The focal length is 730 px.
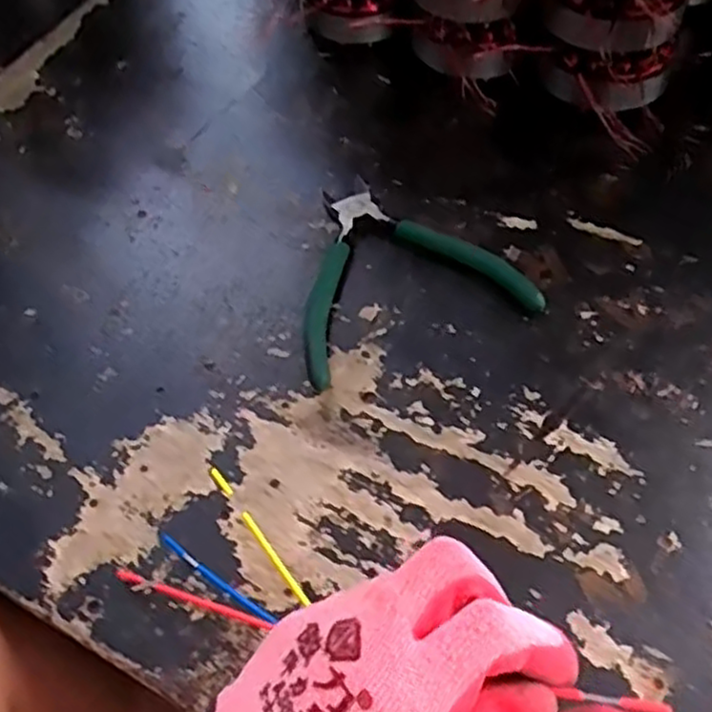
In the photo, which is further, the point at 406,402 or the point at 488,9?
the point at 488,9

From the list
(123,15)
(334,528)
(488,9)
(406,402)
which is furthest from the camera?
(123,15)

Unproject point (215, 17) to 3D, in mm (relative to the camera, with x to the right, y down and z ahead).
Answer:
(-113, -271, 588)

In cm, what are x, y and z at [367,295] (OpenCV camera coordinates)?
(0.7, -3.5, 42.2)

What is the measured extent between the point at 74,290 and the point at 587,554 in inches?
12.60

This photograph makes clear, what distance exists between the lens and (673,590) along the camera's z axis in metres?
0.32

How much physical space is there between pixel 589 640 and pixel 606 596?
21mm

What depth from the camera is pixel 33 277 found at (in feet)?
1.47

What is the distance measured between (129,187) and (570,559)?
0.35 meters

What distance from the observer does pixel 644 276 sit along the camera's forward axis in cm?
41.6

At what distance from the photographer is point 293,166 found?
0.48m

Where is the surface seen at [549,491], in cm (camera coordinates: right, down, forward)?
(9.2, 6.4, 34.8)

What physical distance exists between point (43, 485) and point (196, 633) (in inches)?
4.45

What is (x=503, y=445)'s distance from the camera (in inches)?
14.31

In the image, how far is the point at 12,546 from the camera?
13.65 inches

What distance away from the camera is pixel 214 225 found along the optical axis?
0.46 meters

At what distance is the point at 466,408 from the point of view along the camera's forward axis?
37.7 centimetres

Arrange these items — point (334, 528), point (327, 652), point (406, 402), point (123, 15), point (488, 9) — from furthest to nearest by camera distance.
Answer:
point (123, 15)
point (488, 9)
point (406, 402)
point (334, 528)
point (327, 652)

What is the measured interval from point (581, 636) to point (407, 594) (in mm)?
119

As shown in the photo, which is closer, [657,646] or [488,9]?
[657,646]

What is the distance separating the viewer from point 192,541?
0.35 metres

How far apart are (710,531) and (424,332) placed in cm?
17.0

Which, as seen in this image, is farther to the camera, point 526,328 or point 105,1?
point 105,1
